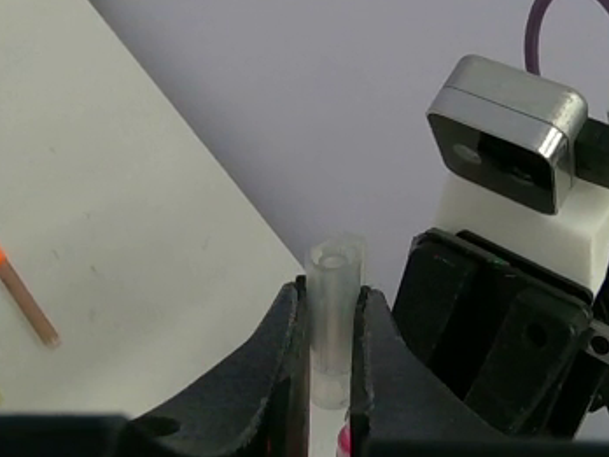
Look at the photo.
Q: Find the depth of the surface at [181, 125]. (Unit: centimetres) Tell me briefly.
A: It's roughly 85.6 cm from the lens.
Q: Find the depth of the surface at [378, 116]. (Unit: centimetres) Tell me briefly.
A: It's roughly 80.9 cm from the lens.
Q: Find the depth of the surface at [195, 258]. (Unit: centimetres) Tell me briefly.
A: It's roughly 74.3 cm from the lens.
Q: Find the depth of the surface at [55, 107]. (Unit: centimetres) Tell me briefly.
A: It's roughly 71.9 cm from the lens.
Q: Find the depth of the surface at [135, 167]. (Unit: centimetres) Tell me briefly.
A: It's roughly 75.4 cm from the lens.
